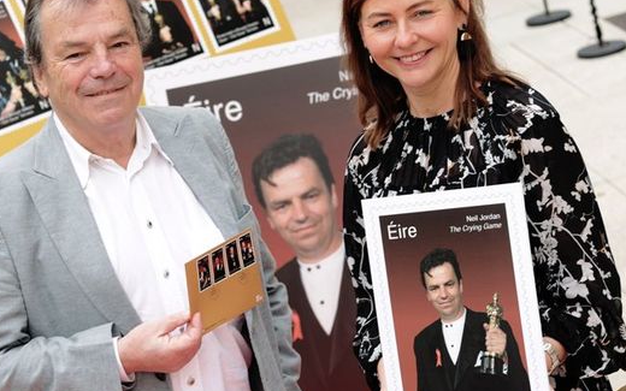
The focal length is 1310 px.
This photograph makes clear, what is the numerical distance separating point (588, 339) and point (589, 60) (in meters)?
6.52

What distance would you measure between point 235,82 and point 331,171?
1.49 feet

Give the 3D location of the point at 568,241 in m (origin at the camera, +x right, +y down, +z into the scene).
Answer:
(0.52, 0.09, 2.67)

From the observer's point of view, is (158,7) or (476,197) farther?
(158,7)

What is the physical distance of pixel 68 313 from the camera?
9.58 ft

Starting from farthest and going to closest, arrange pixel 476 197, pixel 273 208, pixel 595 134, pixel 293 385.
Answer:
pixel 595 134, pixel 273 208, pixel 293 385, pixel 476 197

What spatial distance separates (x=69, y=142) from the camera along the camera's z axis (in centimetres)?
300

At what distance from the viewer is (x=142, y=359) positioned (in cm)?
285

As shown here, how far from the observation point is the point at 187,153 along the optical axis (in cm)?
314

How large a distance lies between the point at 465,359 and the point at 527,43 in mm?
7223

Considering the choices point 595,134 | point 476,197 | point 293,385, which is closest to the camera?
point 476,197

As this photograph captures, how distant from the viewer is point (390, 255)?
266 cm

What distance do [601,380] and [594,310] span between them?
0.22 meters

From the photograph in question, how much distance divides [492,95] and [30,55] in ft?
3.39

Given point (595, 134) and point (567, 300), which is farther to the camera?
point (595, 134)

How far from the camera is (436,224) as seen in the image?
2.61 metres

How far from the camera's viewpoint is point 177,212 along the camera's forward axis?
3044 millimetres

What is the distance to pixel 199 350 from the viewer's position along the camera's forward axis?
3.01 m

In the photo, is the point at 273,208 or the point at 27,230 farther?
the point at 273,208

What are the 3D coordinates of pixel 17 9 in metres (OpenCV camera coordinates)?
(-1.06, -0.67, 4.68)

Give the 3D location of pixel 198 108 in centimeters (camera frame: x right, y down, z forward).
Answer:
(-29, -22, 332)

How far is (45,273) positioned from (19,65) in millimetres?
1962

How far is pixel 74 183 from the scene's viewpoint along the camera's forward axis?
9.73 ft
